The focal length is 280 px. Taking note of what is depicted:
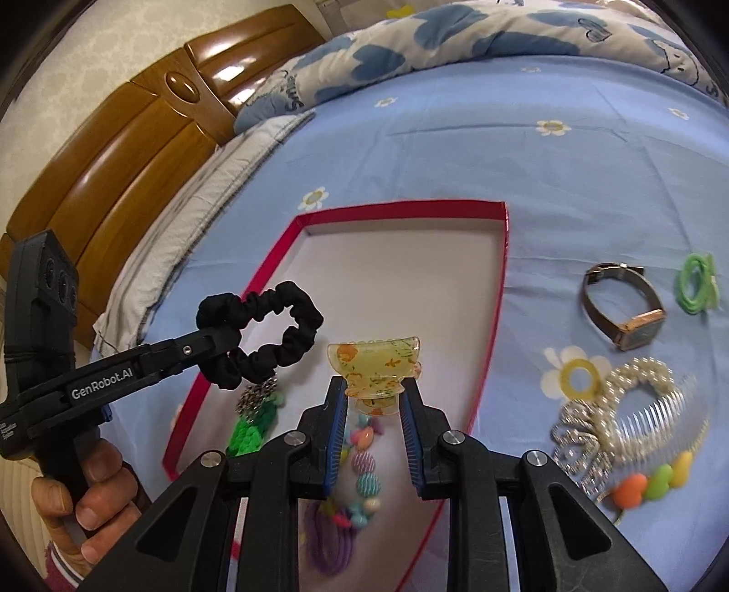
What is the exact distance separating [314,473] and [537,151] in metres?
0.321

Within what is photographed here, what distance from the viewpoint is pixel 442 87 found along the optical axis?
1.301ft

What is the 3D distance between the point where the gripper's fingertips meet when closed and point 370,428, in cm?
3.5

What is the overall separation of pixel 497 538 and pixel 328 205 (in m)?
0.329

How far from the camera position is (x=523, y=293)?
0.529 feet

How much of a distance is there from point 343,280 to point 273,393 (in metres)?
0.107

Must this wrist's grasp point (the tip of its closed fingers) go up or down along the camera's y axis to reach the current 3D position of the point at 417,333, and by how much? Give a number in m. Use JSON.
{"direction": "up", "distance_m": 0.023}

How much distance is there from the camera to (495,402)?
0.444 ft

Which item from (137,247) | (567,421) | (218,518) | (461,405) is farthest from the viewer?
(137,247)

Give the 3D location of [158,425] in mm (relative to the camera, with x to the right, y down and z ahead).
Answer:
(-245, 130, 236)

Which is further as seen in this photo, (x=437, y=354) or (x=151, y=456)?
(x=151, y=456)

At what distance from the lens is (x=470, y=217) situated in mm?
200

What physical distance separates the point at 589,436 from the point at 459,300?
4.64 inches

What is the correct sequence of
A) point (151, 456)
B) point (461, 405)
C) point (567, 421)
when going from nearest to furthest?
point (567, 421) < point (461, 405) < point (151, 456)

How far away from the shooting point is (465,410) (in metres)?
0.139

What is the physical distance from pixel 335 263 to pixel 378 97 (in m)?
0.497

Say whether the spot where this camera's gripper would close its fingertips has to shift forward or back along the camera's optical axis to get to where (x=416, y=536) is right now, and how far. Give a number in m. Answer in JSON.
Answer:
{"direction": "back", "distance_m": 0.020}

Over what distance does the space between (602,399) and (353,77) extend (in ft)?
2.690

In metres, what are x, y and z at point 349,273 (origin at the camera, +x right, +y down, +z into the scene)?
(-0.018, -0.034, 0.234)

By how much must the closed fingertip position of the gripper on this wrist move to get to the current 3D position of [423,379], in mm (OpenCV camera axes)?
(30, 2, 31)

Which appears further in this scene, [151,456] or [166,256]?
[166,256]

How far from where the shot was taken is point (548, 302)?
0.151 meters

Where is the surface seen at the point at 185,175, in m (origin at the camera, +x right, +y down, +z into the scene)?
(-0.616, -0.458, 0.697)

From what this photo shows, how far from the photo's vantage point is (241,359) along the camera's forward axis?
6.78 inches

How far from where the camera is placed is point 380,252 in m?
0.232

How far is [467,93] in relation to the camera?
344 mm

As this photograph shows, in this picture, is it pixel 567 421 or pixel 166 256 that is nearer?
pixel 567 421
